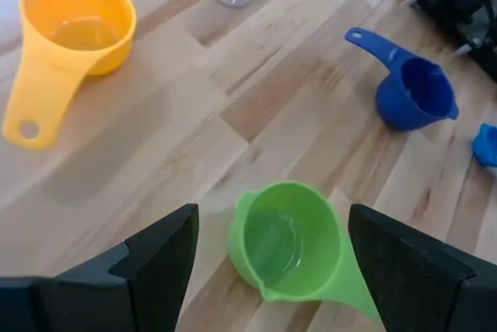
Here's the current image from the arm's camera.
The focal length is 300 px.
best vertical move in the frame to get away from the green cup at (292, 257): up
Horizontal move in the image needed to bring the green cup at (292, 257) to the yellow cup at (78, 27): left.
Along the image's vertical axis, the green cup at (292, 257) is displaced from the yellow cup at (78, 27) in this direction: down.
